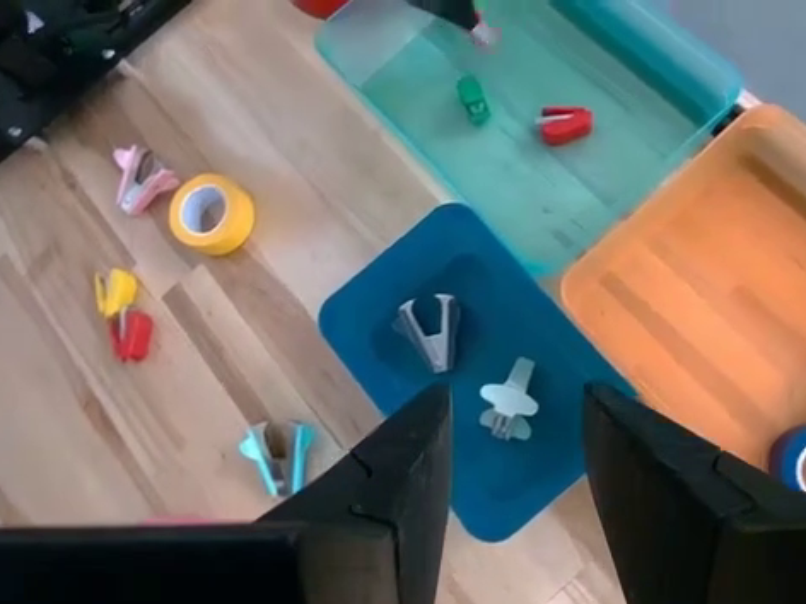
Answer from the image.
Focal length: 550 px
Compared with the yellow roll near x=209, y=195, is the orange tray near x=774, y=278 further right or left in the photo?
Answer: right
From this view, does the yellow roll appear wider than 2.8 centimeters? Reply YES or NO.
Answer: YES
